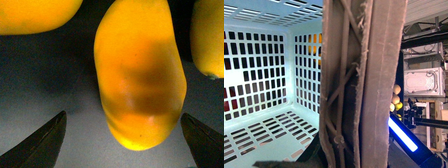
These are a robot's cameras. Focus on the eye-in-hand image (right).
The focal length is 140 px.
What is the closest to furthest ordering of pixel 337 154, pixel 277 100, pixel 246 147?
pixel 337 154, pixel 246 147, pixel 277 100

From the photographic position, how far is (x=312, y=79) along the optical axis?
31.2cm

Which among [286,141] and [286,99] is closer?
[286,141]

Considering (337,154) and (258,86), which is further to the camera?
(258,86)

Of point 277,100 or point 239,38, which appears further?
point 277,100

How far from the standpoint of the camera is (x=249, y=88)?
29.8 centimetres

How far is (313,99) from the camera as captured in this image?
329 millimetres

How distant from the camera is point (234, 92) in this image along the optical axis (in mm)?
278

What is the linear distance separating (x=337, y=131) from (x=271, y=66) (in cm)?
29.3

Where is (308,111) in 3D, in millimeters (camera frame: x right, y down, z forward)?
(-68, 64, 346)

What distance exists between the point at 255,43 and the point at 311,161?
0.291m

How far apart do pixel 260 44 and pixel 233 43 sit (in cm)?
4.7

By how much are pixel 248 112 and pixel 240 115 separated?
15mm

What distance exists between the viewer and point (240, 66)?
0.272m

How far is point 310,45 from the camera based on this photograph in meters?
0.289

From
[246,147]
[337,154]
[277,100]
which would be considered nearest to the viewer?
[337,154]

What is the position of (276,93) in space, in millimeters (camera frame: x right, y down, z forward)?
(-149, 18, 348)

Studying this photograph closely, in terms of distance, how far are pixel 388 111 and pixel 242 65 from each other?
29.7cm

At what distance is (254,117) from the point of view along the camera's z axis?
12.52 inches

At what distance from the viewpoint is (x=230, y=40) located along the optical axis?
250 mm

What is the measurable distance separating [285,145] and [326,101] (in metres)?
0.228

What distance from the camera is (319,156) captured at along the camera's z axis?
71 mm

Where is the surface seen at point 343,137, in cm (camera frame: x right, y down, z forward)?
(0.4, 2.8, 7.6)
